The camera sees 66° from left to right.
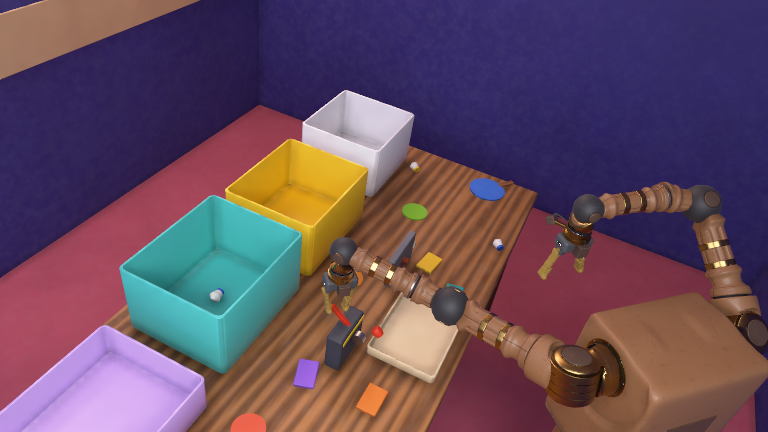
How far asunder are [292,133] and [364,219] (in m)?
1.93

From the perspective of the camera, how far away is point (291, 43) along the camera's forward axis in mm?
3825

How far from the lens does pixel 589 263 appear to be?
10.995ft

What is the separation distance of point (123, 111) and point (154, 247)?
5.449 feet

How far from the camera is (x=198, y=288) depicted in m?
1.84

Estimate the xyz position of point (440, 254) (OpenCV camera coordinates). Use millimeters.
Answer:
(206, 140, 2137)

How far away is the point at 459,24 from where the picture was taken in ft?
10.72

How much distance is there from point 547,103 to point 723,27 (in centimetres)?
90.3

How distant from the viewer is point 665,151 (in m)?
3.15

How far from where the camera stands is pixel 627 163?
3.28 meters

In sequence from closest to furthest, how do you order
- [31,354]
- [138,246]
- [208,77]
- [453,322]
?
[453,322] < [31,354] < [138,246] < [208,77]

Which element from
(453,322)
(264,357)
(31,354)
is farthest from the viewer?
(31,354)

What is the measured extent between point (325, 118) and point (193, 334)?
1173 millimetres

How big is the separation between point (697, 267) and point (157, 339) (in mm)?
3038

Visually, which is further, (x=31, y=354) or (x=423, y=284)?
(x=31, y=354)

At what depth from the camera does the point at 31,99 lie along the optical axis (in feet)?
8.29

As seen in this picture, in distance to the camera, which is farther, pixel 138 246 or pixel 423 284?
pixel 138 246

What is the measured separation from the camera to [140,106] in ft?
10.31

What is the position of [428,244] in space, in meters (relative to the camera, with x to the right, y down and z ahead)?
(0.165, 0.105, 2.170)

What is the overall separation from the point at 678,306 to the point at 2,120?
8.473ft

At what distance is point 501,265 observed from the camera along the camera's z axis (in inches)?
84.01

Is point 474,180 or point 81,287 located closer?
point 474,180

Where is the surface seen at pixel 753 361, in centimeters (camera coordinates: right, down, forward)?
(77.3, 30.5, 122.7)
